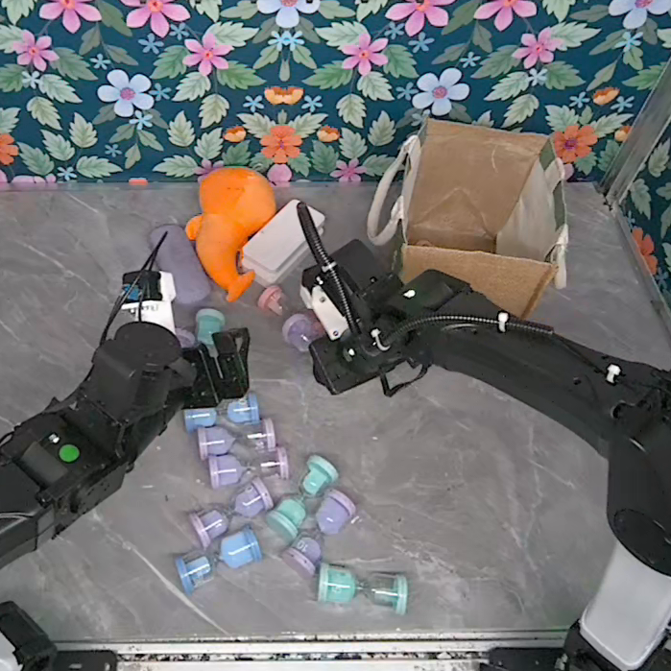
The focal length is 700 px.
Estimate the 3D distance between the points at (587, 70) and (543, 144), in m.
0.214
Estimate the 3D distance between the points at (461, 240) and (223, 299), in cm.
40.2
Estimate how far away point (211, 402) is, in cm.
68.6
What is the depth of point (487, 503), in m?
0.883
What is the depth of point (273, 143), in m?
1.204
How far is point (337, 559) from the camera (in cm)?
83.9
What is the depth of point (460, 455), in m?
0.922
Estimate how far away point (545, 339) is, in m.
0.557
